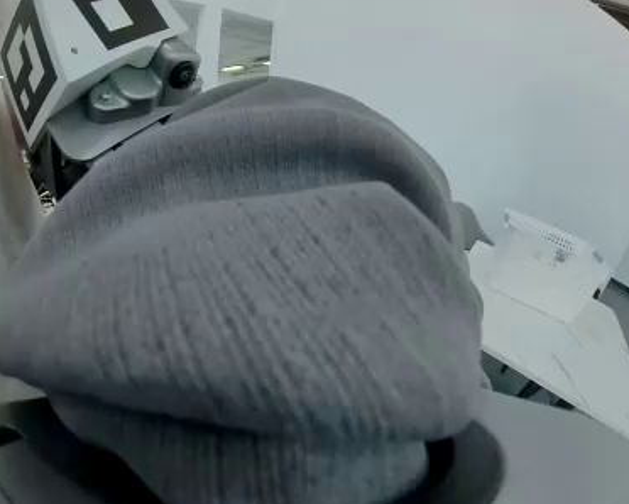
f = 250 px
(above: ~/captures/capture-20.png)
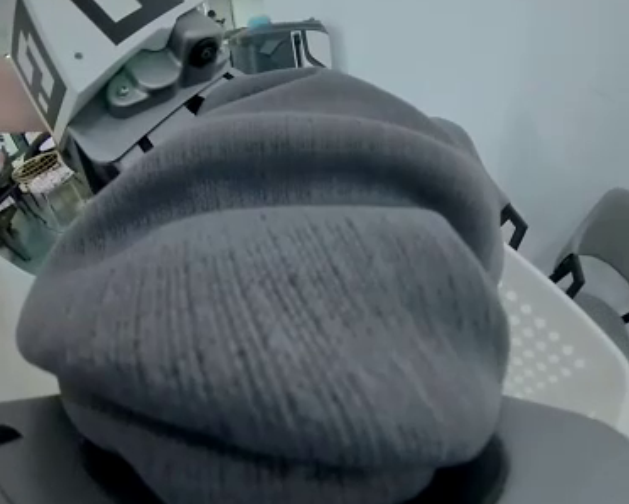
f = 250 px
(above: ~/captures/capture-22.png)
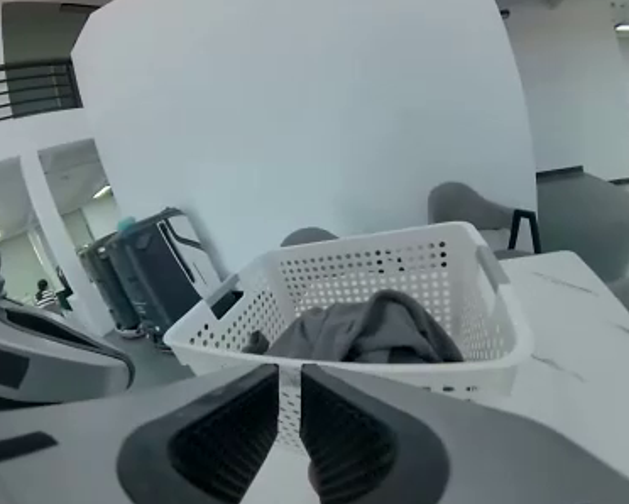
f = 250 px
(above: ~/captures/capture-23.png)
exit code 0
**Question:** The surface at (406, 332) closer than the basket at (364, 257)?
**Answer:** Yes.

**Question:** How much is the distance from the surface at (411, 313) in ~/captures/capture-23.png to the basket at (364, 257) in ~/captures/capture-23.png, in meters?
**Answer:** 0.13 meters.

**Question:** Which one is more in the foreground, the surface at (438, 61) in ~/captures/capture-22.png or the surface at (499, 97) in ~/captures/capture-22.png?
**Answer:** The surface at (499, 97) in ~/captures/capture-22.png.

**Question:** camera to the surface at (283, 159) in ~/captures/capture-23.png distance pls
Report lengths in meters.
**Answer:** 1.58 meters.

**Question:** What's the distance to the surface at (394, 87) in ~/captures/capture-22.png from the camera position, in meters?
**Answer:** 1.42 meters.

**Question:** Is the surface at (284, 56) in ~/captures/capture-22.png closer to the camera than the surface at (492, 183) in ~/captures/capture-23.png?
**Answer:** No.

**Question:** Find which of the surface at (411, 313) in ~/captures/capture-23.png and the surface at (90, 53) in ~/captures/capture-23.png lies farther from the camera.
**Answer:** The surface at (90, 53) in ~/captures/capture-23.png.

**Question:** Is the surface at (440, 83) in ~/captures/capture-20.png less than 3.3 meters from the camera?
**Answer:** Yes.

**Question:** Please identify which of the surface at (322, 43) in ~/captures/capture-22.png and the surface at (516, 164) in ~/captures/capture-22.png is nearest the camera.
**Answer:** The surface at (516, 164) in ~/captures/capture-22.png.

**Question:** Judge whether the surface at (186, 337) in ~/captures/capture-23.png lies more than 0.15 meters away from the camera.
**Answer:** Yes.

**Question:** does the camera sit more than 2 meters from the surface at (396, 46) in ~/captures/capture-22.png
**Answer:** No.

